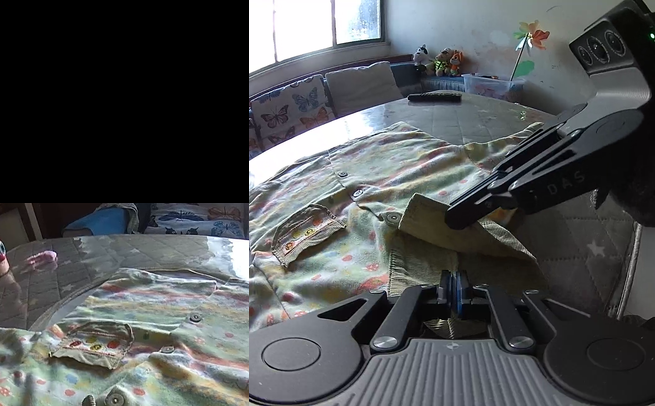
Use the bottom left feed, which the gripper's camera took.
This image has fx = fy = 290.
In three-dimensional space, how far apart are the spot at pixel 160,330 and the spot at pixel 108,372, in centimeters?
7.9 centimeters
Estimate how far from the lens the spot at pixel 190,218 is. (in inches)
67.0 inches
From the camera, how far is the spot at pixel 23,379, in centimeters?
26.7 centimeters
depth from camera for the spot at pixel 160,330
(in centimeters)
31.1 centimeters
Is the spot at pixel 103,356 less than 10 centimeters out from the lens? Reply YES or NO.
NO
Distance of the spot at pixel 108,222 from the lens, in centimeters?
165.7 centimeters
